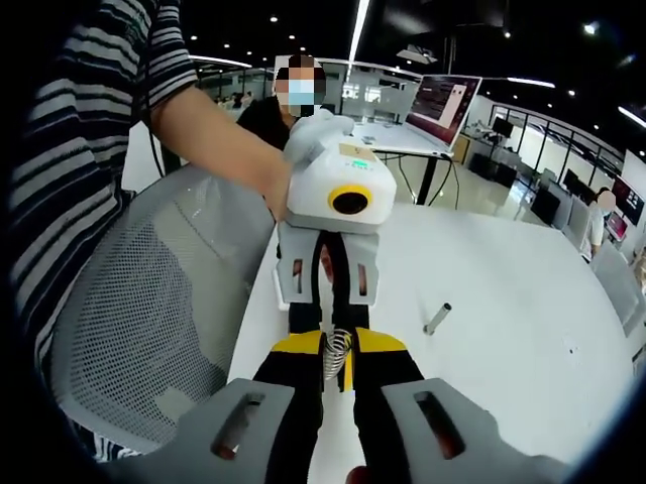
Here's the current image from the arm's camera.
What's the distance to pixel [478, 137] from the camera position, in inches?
141.7 inches from the camera.

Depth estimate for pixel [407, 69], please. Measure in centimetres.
That's 367.1 centimetres.

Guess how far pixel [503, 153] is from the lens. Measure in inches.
Depth: 131.0 inches.

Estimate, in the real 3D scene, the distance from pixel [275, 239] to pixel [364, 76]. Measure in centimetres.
It comes to 535.7 centimetres.

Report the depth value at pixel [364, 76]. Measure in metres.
The camera is 3.953 metres from pixel [364, 76].

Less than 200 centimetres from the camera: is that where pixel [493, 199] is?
Nope

